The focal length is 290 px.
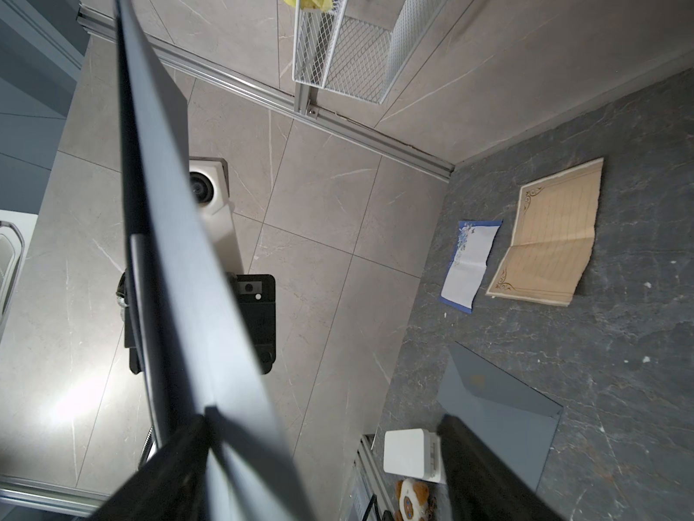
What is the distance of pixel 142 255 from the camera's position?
0.294ft

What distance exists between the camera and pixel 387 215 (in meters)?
0.806

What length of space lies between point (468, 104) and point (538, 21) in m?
0.182

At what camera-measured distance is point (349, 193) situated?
0.782 m

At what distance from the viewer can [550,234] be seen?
43.6 cm

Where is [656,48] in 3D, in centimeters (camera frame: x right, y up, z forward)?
(36.0, 23.0, 36.6)

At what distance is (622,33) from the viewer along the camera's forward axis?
0.360 meters

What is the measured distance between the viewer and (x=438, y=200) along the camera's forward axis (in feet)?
2.735

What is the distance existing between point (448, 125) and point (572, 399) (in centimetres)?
51.0

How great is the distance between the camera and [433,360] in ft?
2.011

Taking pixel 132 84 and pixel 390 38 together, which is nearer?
pixel 132 84

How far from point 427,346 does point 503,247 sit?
252 millimetres

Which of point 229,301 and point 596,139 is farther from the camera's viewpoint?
point 596,139

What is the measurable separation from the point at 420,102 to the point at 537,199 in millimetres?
281

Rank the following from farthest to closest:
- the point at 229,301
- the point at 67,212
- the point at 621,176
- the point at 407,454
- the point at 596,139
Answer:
1. the point at 67,212
2. the point at 407,454
3. the point at 596,139
4. the point at 621,176
5. the point at 229,301

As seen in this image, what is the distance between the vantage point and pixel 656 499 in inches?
10.33

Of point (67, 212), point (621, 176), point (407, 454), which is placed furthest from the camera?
point (67, 212)

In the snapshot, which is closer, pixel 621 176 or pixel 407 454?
pixel 621 176

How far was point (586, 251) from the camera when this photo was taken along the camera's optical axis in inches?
14.81

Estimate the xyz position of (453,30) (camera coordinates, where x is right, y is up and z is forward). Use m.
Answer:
(0.147, 0.299, 0.416)

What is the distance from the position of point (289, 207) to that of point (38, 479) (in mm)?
862

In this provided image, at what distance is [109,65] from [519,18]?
2.708ft

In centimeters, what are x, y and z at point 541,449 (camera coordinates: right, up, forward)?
(22.9, -20.8, 35.9)
